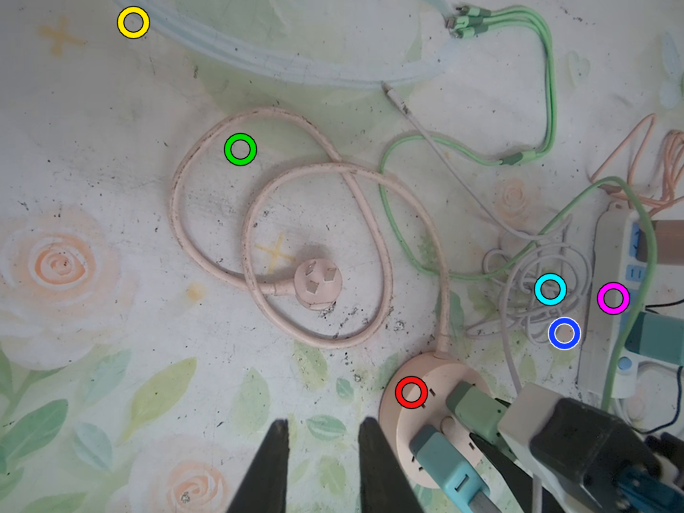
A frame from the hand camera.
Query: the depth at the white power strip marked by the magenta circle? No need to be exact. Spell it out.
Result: fourteen inches
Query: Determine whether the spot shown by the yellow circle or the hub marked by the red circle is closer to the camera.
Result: the spot shown by the yellow circle
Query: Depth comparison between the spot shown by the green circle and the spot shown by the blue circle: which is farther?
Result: the spot shown by the blue circle
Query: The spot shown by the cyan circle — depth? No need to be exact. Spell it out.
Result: fourteen inches
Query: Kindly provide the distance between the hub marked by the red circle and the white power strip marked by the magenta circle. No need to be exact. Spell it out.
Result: ten inches
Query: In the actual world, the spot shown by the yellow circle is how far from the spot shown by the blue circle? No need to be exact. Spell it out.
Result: nineteen inches
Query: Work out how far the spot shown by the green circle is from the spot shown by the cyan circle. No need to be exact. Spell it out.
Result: thirteen inches
